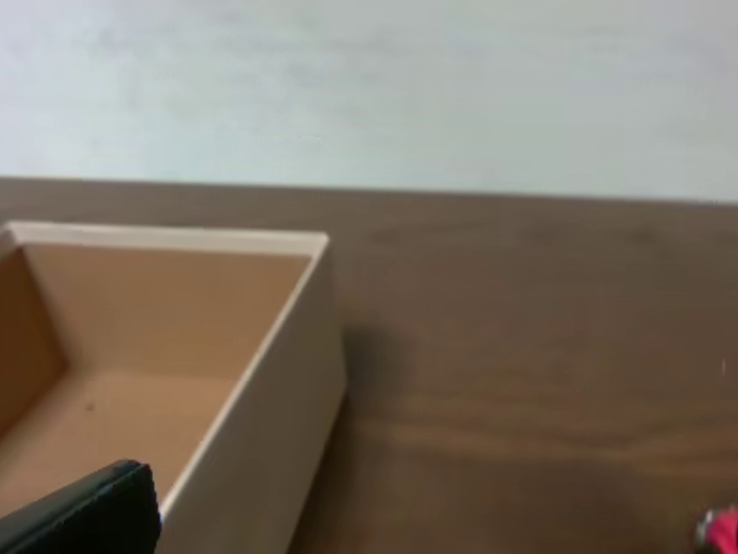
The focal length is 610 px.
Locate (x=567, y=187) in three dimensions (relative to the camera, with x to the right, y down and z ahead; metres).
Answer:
(0.193, -0.087, 0.579)

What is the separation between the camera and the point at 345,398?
360 millimetres

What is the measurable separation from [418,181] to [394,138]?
4.9cm

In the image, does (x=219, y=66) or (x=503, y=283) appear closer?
(x=503, y=283)

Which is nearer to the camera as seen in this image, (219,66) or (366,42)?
(366,42)

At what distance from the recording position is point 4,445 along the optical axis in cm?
35.0

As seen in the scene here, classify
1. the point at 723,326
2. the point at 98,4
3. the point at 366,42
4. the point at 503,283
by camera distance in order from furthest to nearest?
the point at 98,4 > the point at 366,42 > the point at 503,283 > the point at 723,326

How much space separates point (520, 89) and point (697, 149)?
0.172m

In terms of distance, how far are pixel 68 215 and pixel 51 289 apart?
275mm

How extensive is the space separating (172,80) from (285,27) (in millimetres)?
131

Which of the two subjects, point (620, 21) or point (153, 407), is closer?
point (153, 407)

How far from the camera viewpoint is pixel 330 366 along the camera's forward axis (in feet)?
1.055

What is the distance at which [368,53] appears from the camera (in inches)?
22.11

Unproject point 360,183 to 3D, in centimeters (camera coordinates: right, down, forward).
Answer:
(-0.7, -9.4, 63.0)

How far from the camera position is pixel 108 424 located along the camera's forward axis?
0.358 metres

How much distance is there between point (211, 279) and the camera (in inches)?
13.54

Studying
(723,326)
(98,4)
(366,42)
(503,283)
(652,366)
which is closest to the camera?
(652,366)

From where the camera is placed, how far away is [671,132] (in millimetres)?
530

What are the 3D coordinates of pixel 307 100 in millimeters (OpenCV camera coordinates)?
(-56, -168, 598)

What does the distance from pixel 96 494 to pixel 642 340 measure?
367 mm

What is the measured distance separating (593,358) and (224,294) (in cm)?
22.5

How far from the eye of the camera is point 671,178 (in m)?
0.551

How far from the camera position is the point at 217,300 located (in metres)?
0.352
